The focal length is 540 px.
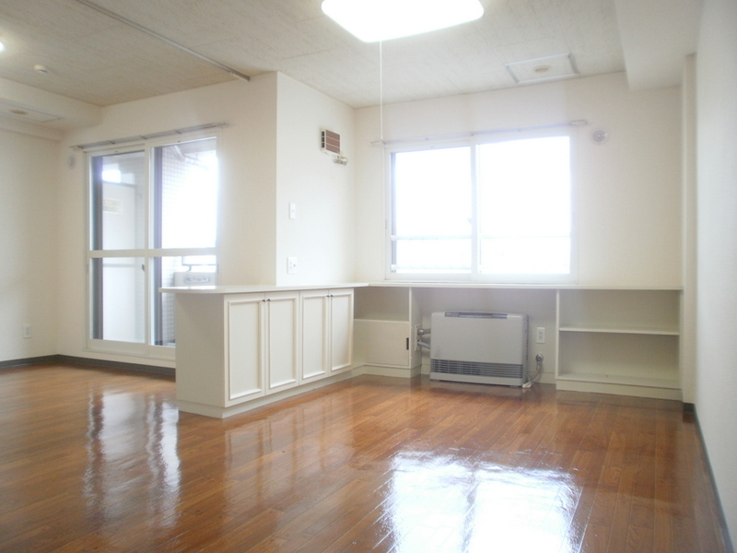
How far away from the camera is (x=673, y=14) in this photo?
9.66 feet

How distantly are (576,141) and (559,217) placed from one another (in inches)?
25.9

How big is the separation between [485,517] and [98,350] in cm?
486

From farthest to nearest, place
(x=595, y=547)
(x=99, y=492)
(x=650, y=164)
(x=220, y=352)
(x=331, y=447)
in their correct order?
(x=650, y=164) > (x=220, y=352) > (x=331, y=447) > (x=99, y=492) > (x=595, y=547)

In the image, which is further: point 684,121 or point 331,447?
point 684,121

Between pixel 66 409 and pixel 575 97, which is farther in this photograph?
pixel 575 97

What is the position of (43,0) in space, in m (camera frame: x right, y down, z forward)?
(-1.98, -1.68, 3.28)

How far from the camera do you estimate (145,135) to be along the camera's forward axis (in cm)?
521

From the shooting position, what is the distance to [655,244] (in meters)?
4.30

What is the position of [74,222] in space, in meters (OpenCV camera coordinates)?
(-3.19, -0.58, 5.83)

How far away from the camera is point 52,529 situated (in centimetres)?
199

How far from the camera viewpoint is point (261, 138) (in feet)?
14.6

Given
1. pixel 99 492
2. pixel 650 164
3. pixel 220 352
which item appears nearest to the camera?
pixel 99 492

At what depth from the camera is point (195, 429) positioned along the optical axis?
3.29 metres

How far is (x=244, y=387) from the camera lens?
3672 mm

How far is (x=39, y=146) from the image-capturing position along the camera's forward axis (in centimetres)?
580

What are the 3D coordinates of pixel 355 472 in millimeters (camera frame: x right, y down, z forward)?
(-64, 933, 2561)

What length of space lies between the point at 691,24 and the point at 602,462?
2.50 metres

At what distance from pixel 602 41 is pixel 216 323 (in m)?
3.33

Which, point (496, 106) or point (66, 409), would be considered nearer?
point (66, 409)

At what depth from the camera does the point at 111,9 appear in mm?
3391

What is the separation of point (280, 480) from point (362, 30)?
2.67 meters

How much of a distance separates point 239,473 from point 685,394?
3039 mm
